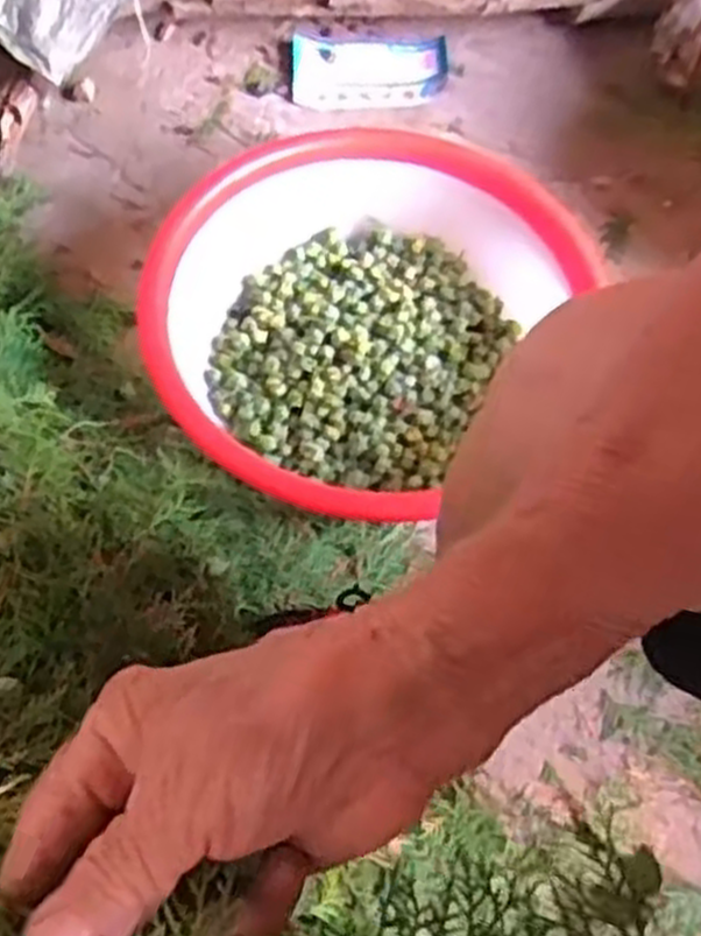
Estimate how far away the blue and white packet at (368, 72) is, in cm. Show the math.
Opposite edges: (289, 72), (448, 74)
Physical size ≈ 17.1 cm
Size in pixels = sqrt((448 - 289)^2 + (74 - 72)^2) = 159 px
Focal length ≈ 930 px
Distance = focal length * physical size / size in pixels = 930 * 17.1 / 159 = 100.0 cm
